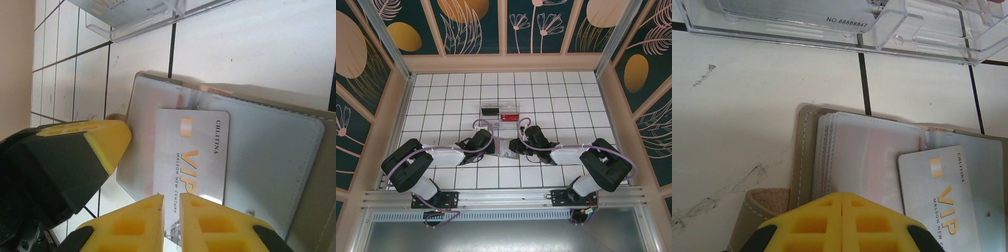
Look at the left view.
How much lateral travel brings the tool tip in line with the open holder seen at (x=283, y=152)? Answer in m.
The off-center distance of the open holder seen at (x=283, y=152) from the gripper centerline is 0.05 metres right.
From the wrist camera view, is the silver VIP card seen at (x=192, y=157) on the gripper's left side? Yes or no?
No.
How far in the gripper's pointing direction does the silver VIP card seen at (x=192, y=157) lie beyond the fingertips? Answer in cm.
The approach depth from the fingertips to the silver VIP card seen at (x=192, y=157) is about 4 centimetres.
